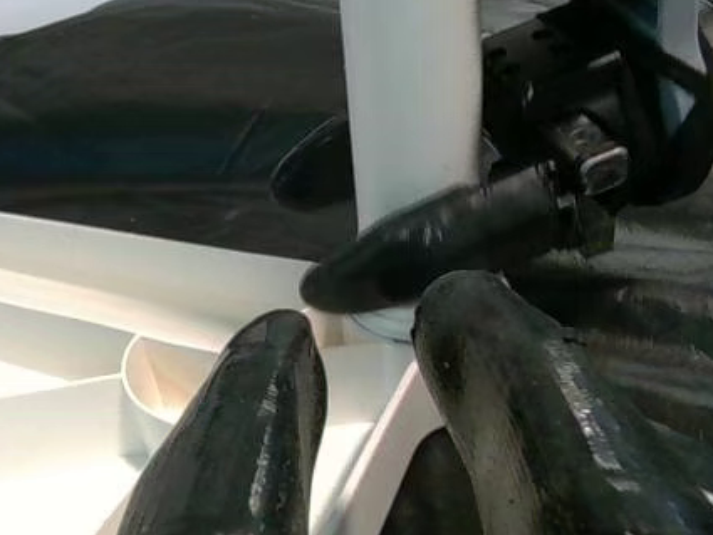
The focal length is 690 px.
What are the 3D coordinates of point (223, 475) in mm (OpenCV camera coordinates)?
(-12, 19, 62)

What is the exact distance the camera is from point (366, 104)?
0.560 feet

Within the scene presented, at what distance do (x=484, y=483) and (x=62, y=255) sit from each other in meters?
0.219

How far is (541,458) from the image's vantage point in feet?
0.211

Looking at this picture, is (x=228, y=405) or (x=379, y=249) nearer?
(x=228, y=405)

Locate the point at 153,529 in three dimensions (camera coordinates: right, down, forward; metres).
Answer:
(-0.018, 0.023, 0.059)

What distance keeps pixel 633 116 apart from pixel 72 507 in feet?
0.622

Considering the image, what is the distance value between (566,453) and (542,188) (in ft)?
0.393

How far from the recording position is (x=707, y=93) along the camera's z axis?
0.176m

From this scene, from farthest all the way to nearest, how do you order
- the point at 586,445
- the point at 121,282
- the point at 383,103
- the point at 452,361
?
the point at 121,282 → the point at 383,103 → the point at 452,361 → the point at 586,445

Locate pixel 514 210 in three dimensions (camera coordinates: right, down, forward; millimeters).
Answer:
(39, -14, 172)

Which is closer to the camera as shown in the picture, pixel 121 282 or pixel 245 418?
pixel 245 418

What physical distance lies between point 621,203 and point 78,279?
0.194 meters

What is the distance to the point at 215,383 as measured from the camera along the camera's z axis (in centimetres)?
7.6

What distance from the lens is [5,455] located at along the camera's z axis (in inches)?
7.87

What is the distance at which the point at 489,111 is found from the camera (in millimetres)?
189

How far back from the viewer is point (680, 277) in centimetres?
24.2

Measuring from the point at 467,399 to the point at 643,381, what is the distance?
146 millimetres

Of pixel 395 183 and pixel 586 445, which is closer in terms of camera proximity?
pixel 586 445

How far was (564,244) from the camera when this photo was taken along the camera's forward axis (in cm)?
18.1

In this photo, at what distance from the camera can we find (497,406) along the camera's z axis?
2.89 inches

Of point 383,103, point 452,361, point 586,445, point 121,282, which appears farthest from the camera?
point 121,282

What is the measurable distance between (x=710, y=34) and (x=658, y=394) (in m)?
0.100
